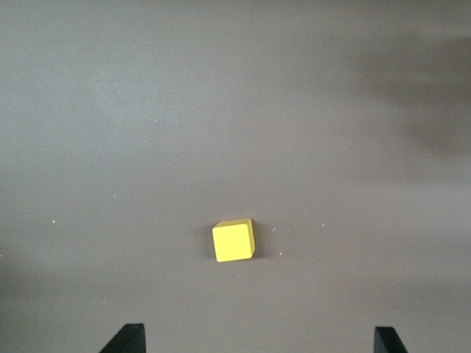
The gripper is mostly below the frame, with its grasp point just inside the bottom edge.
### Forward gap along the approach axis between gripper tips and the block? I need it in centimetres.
37.0

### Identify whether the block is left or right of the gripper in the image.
left

